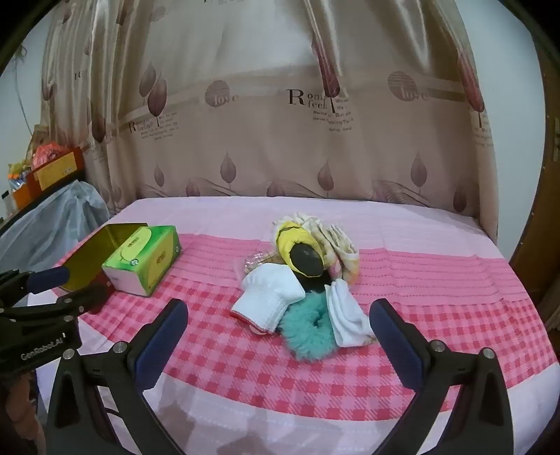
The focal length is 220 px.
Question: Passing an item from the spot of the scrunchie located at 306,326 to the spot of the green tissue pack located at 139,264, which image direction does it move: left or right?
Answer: Left.

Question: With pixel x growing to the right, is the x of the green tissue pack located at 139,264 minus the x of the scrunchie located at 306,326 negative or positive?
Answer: Negative.

